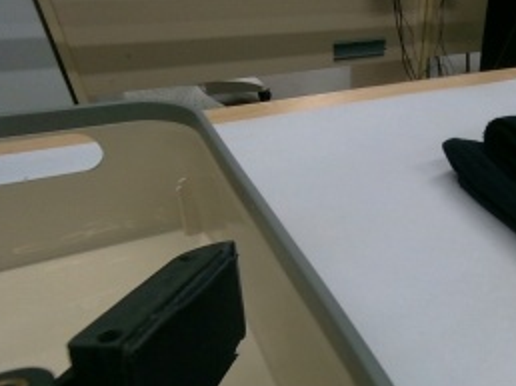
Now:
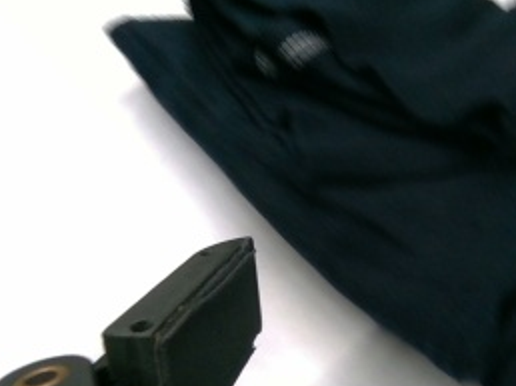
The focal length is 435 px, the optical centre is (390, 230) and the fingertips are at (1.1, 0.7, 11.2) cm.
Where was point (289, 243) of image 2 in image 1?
out of view
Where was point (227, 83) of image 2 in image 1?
[515, 181]
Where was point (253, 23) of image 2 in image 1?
out of view
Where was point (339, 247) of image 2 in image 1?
out of view
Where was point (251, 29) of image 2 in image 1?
out of view
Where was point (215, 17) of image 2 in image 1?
[506, 142]
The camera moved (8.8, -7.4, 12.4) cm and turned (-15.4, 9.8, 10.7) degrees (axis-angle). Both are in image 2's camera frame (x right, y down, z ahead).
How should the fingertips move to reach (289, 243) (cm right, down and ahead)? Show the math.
In image 1: out of view, so can't triangulate
Depth ~ 15.6 cm
Right of the camera = (x - centre x) * depth / focal length = (289 - 390) * 15.6 / 435 = -3.6 cm
Down from the camera = (y - centre y) * depth / focal length = (243 - 230) * 15.6 / 435 = 0.5 cm
From the fingertips = (right, down, depth) - fingertips = (-3.6, 0.5, 15.6) - (1.1, 0.7, 11.2) = (-4.7, -0.2, 4.4) cm
Between the fingers? no
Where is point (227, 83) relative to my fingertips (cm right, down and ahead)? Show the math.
In image 1: (515, 181)
Lens distortion: small
Corrected for the turn = (515, 181) rotated by (15.4, -9.8, -10.7) degrees = (421, 43)
Parallax in x = 421 - 227 = 194 px
Pixels from centre = 421 - 390 = 31 px
Depth = (focal length * move right - pixels from centre * move ahead) / parallax = (435 * 8.8 - 31 * 12.4) / 194 = (3828 - 384.4) / 194 = 3443.6 / 194 = 17.8 cm
Right of the camera = (x - centre x) * depth / focal length = (227 - 390) * 17.8 / 435 = -6.7 cm
Down from the camera = (y - centre y) * depth / focal length = (83 - 230) * 17.8 / 435 = -6.0 cm
From the fingertips = (right, down, depth) - fingertips = (-6.7, -6.0, 17.8) - (1.1, 0.7, 11.2) = (-7.8, -6.7, 6.6) cm
Between the fingers? no
